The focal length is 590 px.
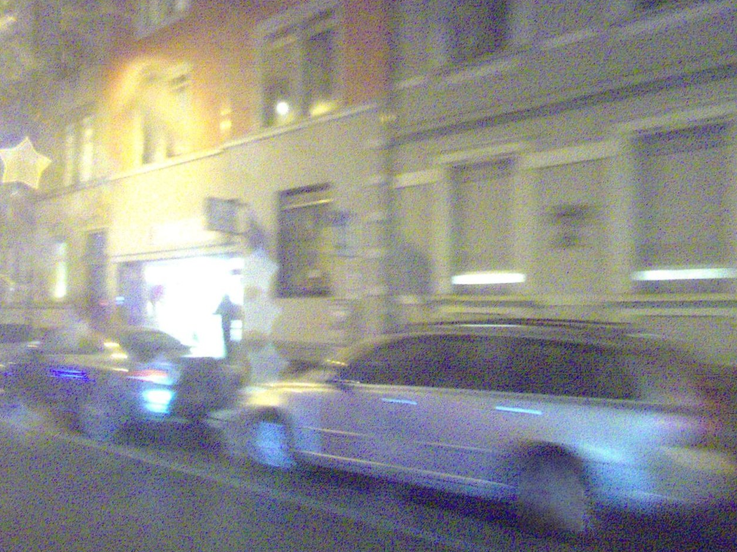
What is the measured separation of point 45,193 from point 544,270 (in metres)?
15.8

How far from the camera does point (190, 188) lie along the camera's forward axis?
13529 millimetres

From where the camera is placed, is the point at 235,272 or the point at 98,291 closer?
the point at 235,272

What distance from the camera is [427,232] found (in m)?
9.91

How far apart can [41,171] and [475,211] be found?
14905 millimetres

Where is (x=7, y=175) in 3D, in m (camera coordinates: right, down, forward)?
(-12.50, -3.44, 19.26)

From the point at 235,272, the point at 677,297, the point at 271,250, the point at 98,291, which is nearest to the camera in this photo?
the point at 677,297

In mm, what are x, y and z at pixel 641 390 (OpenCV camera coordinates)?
(1753, 728, 4081)

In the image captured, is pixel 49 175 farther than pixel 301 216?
Yes

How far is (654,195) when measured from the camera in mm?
8253

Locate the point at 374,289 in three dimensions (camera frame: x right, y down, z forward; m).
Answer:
(0.08, 0.24, 10.20)

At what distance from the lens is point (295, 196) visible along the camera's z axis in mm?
11685

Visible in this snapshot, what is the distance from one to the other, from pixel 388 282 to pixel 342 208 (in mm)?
1442

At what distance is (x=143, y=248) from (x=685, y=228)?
37.9 ft

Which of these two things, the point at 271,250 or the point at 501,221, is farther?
the point at 271,250

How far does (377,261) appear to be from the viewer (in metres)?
10.2

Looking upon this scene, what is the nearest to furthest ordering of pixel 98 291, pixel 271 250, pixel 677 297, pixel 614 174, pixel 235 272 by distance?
1. pixel 677 297
2. pixel 614 174
3. pixel 271 250
4. pixel 235 272
5. pixel 98 291

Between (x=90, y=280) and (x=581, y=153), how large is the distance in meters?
13.4

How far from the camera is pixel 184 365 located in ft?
23.1

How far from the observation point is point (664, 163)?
8.23m

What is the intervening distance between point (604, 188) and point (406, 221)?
3.04 meters

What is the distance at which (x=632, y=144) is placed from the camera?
8287mm

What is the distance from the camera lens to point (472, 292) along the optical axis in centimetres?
961
